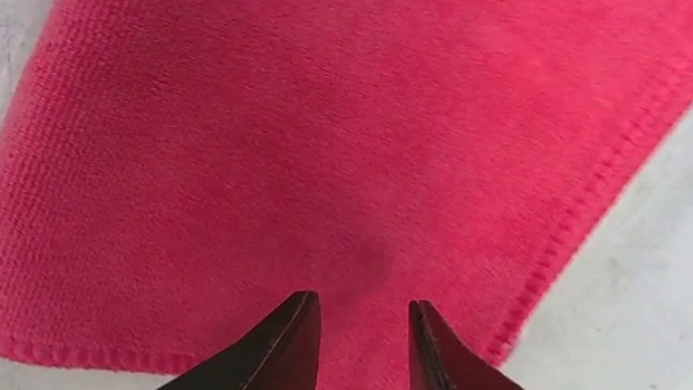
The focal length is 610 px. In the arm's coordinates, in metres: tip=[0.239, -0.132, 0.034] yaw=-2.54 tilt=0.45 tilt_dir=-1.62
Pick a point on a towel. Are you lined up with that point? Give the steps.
Towel: at (373, 85)
Going straight down, the gripper lands at: (351, 287)
Offset right in the image ≈ 0.008 m
Offset up in the image ≈ 0.052 m
Image right, in the arm's axes = (cos(yaw), sin(yaw)) = (cos(-2.54), sin(-2.54)) = (-0.824, -0.566)
Image up, in the arm's axes = (-sin(yaw), cos(yaw)) = (0.566, -0.824)
Move = offset right × image right + offset up × image up = 0.008 × (-0.824, -0.566) + 0.052 × (0.566, -0.824) = (0.023, -0.047) m
Target = tip + move = (0.239, -0.132) + (0.023, -0.047) = (0.262, -0.179) m
Distance to move = √(0.023² + (-0.047)²) = 0.052 m
Lined up (within 0.02 m)? 0.052 ≥ 0.02, so no
